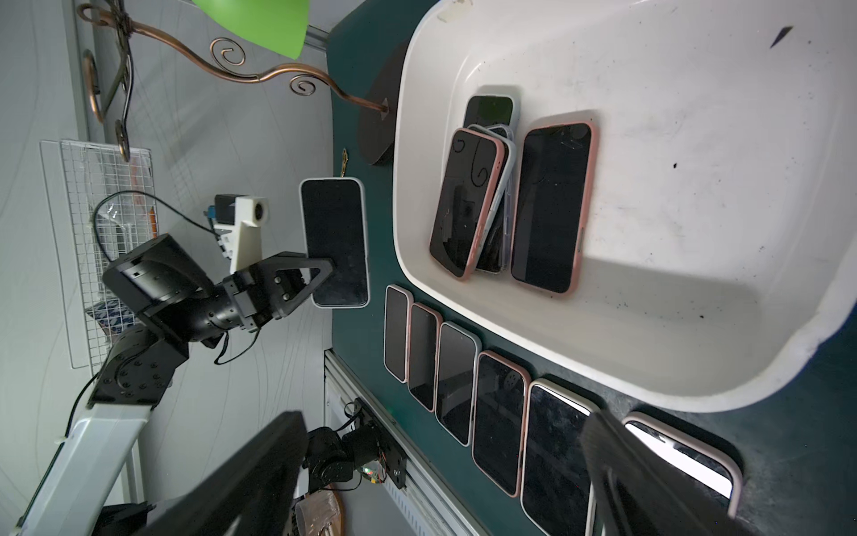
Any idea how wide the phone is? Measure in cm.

7.0

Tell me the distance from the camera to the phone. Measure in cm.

35.0

